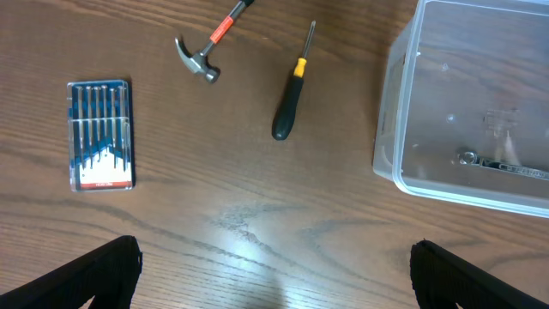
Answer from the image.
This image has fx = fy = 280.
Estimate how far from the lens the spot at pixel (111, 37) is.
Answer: 34.1 centimetres
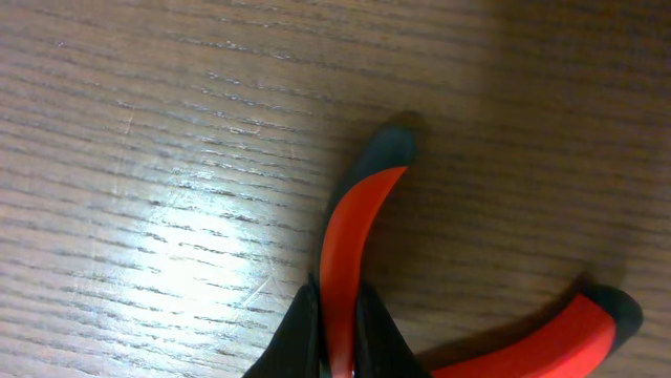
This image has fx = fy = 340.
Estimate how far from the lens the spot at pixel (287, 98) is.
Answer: 8.7 centimetres
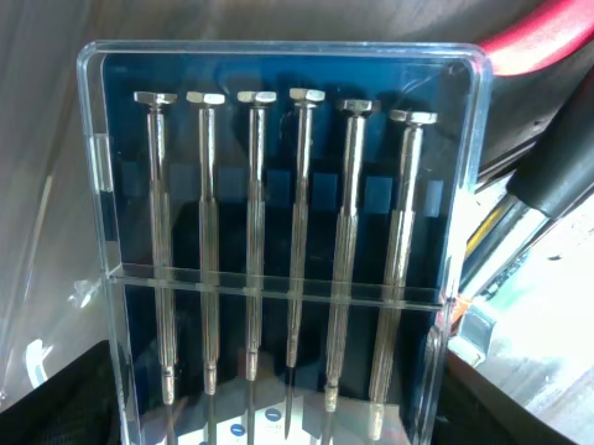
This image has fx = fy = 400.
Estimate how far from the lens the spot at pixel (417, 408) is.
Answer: 8.8 centimetres
